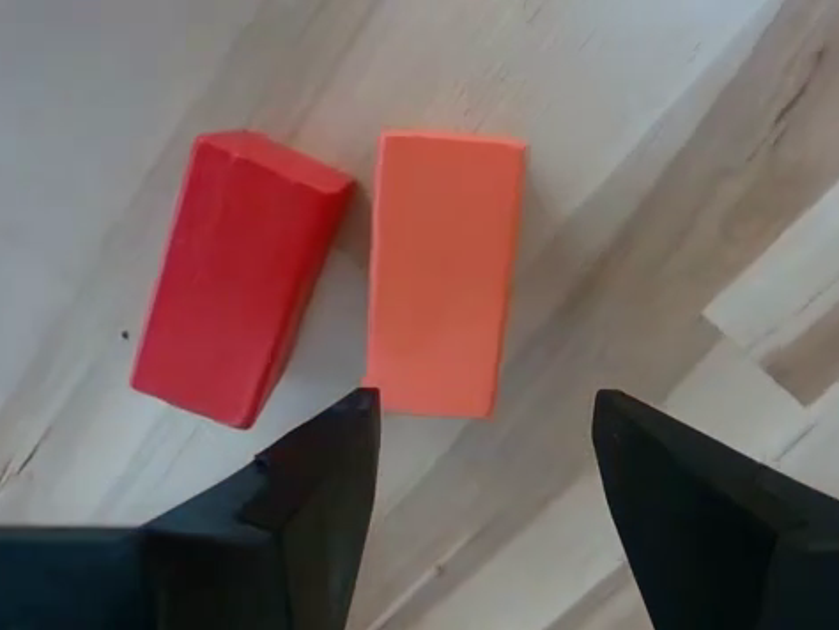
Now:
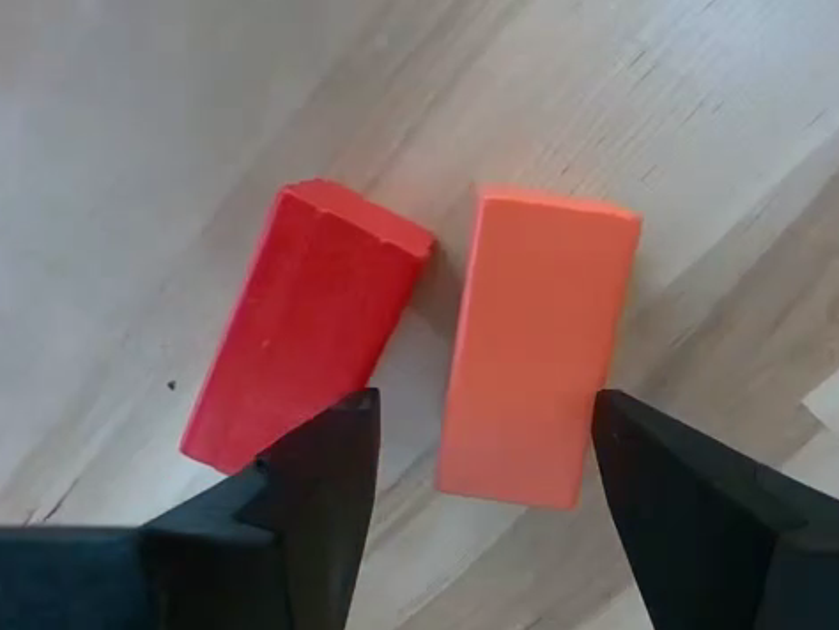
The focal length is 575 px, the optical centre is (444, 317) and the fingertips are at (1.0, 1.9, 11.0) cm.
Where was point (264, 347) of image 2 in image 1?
[197, 287]
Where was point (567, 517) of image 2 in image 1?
[500, 432]
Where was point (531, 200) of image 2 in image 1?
[427, 135]
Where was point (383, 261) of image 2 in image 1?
[299, 200]
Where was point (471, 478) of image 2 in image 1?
[397, 396]
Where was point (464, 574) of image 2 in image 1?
[412, 491]
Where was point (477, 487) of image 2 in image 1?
[403, 405]
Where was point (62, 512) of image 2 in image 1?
[37, 458]
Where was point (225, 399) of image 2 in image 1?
[166, 335]
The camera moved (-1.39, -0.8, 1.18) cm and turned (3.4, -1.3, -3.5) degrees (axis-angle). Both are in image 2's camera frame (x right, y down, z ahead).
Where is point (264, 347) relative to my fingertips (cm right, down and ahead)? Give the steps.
In image 1: (197, 287)
Lens distortion: small
Without the rotation = (197, 287) rotated by (-3.4, 1.3, 3.5) degrees = (214, 307)
Disparity in x = 214 - 264 = -50 px
Pixels from centre = 214 - 444 = -230 px
Depth = (focal length · move right - pixels from centre · move ahead) / disparity = (575 · (-1.39) - (-230) · 1.18) / (-50) = (-799.25 - (-271.4)) / (-50) = -527.85 / (-50) = 10.6 cm
Right of the camera = (x - centre x) · depth / focal length = (264 - 444) · 10.6 / 575 = -3.3 cm
Down from the camera = (y - centre y) · depth / focal length = (347 - 317) · 10.6 / 575 = 0.6 cm
From the fingertips = (right, down, depth) - fingertips = (-3.3, 0.6, 10.6) - (1.0, 1.9, 11.0) = (-4.3, -1.3, -0.4) cm
Would closing now pinch that exact spot? maybe
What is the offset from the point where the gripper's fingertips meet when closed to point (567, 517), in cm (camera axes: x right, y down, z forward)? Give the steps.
In image 1: (500, 432)
Lens distortion: small
Without the rotation = (500, 432) rotated by (-3.4, 1.3, 3.5) degrees = (506, 472)
Disparity in x = 506 - 567 = -61 px
Pixels from centre = 506 - 444 = 62 px
Depth = (focal length · move right - pixels from centre · move ahead) / disparity = (575 · (-1.39) - 62 · 1.18) / (-61) = (-799.25 - 73.16) / (-61) = -872.41 / (-61) = 14.3 cm
Right of the camera = (x - centre x) · depth / focal length = (567 - 444) · 14.3 / 575 = 3.1 cm
Down from the camera = (y - centre y) · depth / focal length = (517 - 317) · 14.3 / 575 = 5.0 cm
From the fingertips = (right, down, depth) - fingertips = (3.1, 5.0, 14.3) - (1.0, 1.9, 11.0) = (2.1, 3.1, 3.3) cm
Would closing now pinch that exact spot? no
